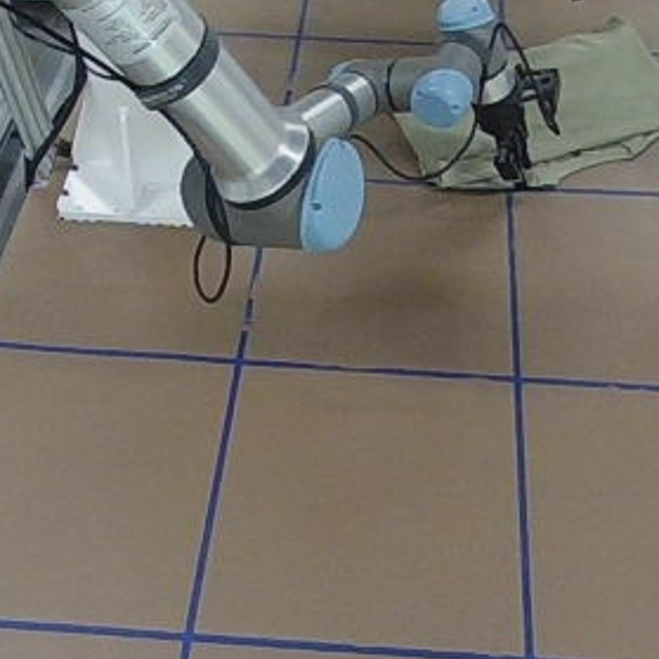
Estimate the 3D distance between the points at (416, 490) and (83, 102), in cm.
80.7
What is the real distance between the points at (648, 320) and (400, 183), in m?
0.47
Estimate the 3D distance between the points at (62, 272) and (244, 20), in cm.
73.6
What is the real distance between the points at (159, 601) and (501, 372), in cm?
56.5
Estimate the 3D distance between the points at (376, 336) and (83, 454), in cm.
44.4
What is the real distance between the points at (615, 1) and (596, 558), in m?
1.27
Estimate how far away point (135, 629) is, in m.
1.03
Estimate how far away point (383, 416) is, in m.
1.20
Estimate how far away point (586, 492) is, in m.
1.14
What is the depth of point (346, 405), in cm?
121.7
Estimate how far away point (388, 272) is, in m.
1.36
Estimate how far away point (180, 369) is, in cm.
125.0
